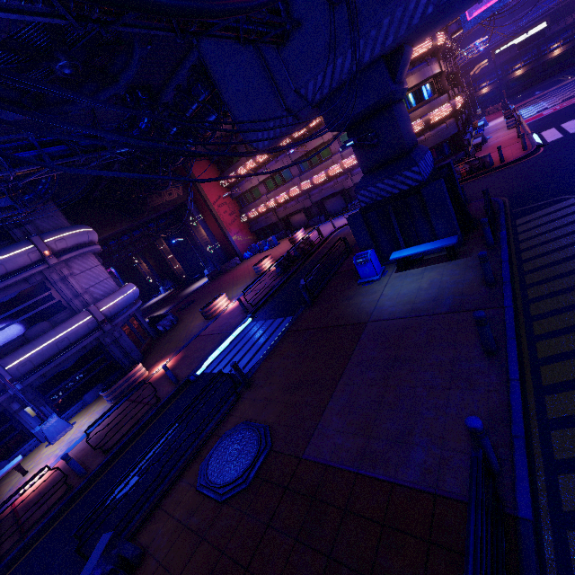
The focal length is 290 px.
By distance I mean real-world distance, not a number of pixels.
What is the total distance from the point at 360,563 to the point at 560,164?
1864 centimetres

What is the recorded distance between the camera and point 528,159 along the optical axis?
55.8ft

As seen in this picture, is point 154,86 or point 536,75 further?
point 536,75

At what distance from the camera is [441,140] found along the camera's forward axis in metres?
23.2

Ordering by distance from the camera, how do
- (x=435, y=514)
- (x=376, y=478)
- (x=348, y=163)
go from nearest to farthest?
(x=435, y=514) < (x=376, y=478) < (x=348, y=163)

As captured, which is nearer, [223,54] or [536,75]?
[223,54]

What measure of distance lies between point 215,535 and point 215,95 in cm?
1941

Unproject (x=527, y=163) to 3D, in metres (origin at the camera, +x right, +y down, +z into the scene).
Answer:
(13.71, -7.05, 16.41)

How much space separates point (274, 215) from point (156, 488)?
29973 mm

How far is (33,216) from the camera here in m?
16.6

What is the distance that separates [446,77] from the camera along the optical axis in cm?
2906

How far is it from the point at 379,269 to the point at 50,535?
1445 cm

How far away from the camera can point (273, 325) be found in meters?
14.1

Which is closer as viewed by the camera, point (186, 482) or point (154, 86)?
point (186, 482)

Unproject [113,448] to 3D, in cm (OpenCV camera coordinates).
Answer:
(-659, 611, 1089)

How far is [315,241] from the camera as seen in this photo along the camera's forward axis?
989 inches

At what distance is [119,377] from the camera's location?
15.3m

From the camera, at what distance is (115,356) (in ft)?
59.7

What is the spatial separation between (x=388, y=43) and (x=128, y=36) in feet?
28.4

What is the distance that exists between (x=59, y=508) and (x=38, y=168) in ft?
38.9

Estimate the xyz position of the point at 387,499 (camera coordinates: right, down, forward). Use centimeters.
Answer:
(169, 359, 486)

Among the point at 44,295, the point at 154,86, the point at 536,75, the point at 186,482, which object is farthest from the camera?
the point at 536,75

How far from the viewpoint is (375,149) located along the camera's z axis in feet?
38.7
